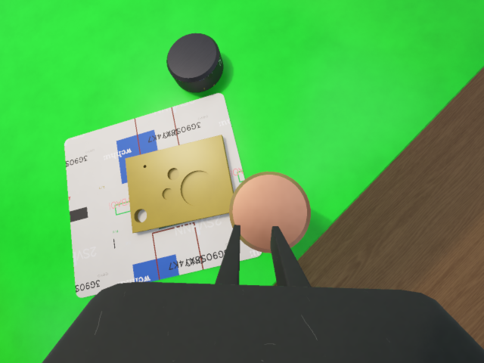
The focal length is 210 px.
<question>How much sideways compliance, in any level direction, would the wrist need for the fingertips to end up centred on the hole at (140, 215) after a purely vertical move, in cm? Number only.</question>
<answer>18.1</answer>
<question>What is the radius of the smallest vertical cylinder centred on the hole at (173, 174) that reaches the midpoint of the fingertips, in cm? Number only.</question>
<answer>15.2</answer>
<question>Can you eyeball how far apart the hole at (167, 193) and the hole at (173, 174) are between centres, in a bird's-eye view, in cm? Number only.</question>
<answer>3.1</answer>
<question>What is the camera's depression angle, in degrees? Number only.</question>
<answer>78</answer>
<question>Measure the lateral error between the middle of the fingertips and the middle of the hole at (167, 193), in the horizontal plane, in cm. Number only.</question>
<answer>14.7</answer>
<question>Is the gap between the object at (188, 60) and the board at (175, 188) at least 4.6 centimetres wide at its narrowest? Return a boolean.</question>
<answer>true</answer>
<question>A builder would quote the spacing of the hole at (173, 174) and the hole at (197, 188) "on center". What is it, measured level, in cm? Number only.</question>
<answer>4.5</answer>
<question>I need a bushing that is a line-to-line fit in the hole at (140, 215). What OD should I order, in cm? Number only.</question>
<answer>2.0</answer>
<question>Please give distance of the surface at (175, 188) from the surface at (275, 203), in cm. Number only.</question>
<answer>17.7</answer>
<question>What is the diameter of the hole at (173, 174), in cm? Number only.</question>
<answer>1.9</answer>
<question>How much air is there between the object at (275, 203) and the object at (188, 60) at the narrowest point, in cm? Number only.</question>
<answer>18.2</answer>
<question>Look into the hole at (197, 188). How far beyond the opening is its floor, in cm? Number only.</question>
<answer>0.4</answer>
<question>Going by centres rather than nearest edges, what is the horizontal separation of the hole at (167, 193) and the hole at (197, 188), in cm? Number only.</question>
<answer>4.7</answer>
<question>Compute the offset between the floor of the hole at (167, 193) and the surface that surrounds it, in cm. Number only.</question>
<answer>0.4</answer>
